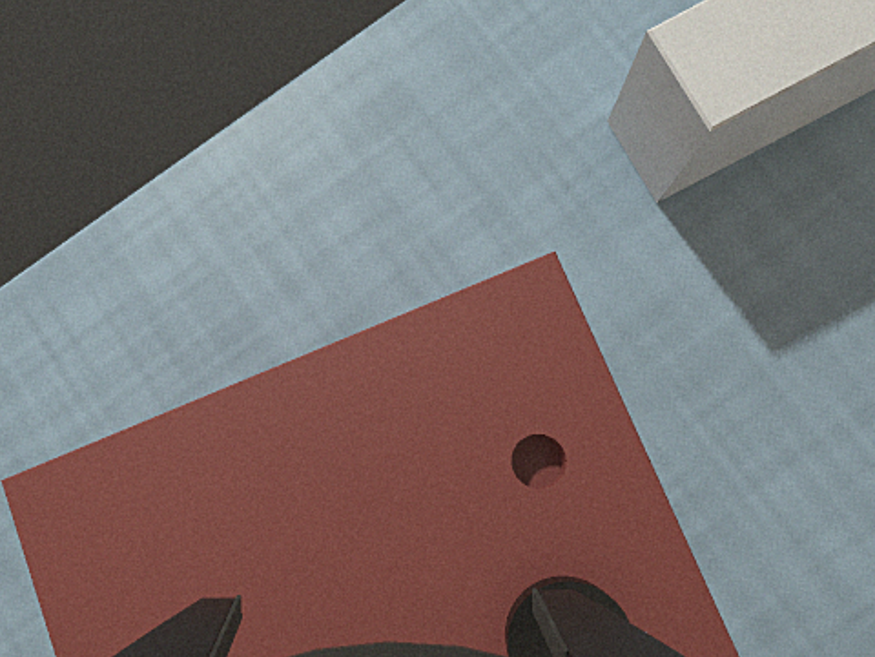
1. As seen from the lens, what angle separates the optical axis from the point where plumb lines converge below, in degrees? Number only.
11
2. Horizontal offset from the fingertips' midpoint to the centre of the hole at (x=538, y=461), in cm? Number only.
4.0
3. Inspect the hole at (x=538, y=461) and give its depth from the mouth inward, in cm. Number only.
0.7
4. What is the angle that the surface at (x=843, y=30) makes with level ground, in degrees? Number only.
0
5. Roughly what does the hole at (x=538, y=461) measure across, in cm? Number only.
1.2
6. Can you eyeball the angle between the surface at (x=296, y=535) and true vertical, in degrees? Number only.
90
